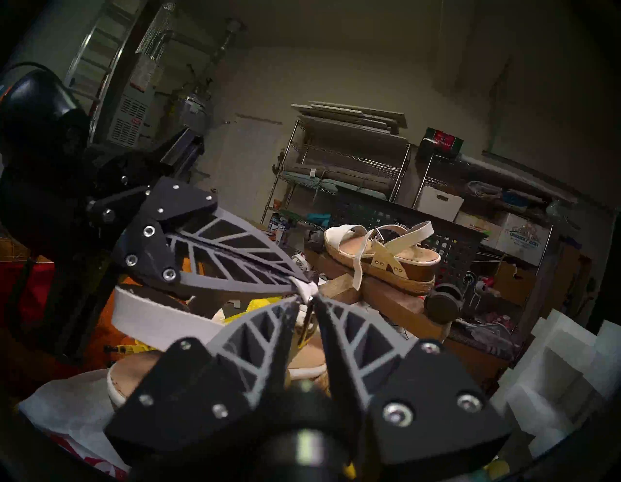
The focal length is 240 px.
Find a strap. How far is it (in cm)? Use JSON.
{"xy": [421, 231], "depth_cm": 31.9}
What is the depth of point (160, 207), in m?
0.108
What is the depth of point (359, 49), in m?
2.635
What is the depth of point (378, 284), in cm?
39.1
